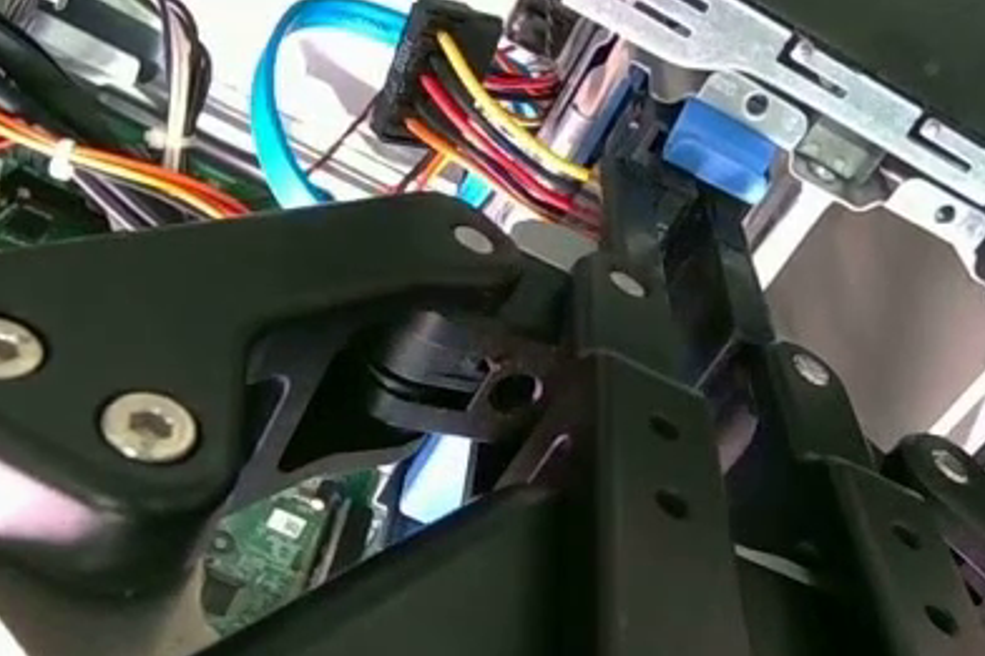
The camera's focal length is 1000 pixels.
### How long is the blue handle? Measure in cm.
About 1.7 centimeters.

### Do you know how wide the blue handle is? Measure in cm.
About 1.1 centimeters.

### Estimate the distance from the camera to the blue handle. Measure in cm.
About 15.0 centimeters.

